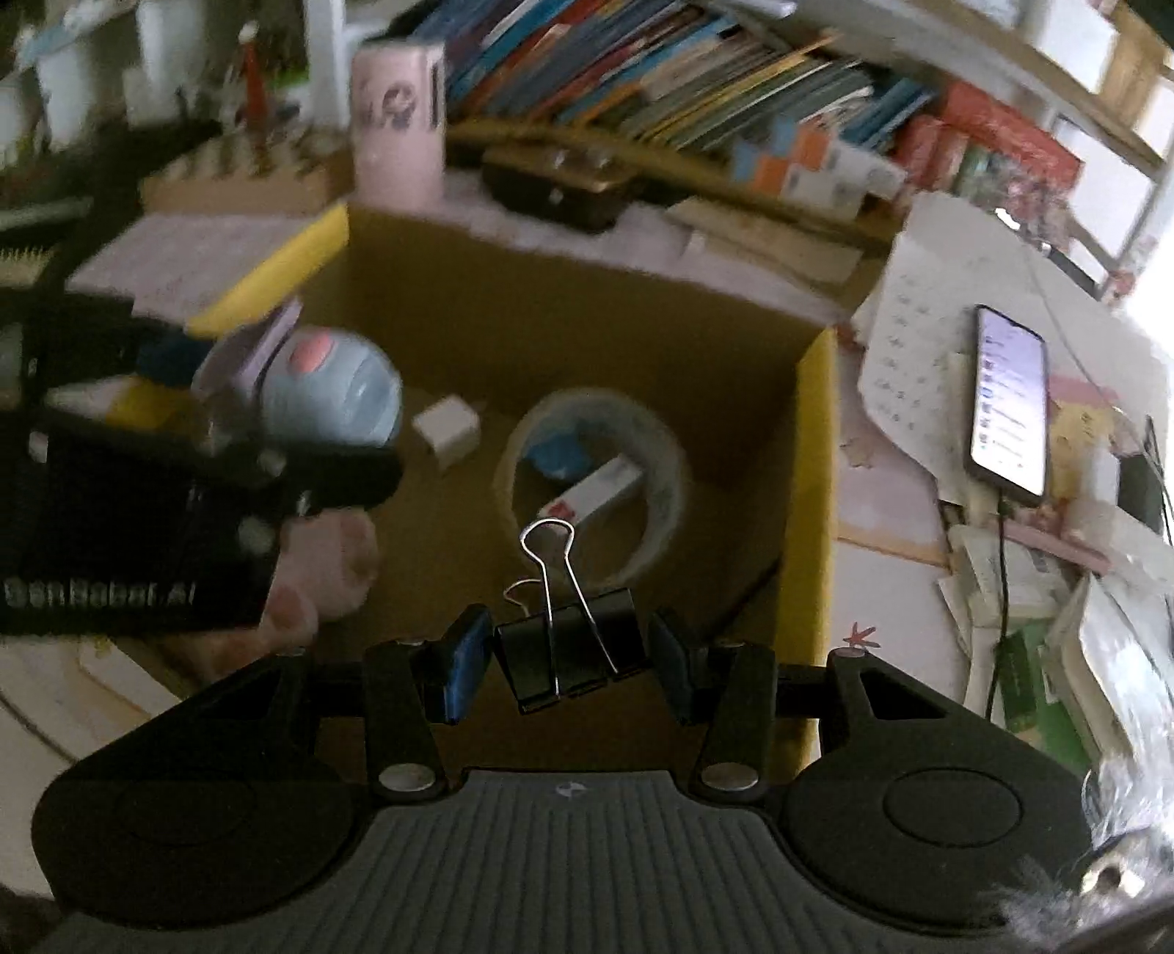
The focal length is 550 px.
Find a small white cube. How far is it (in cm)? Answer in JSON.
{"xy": [446, 430], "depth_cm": 27.3}
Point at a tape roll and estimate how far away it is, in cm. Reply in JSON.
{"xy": [665, 489], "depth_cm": 24.4}
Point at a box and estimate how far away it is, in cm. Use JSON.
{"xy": [811, 470], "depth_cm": 17.0}
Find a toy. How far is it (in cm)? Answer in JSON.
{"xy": [323, 393], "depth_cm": 13.1}
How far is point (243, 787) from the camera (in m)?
0.048
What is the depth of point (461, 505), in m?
0.277
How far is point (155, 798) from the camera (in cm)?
4.2
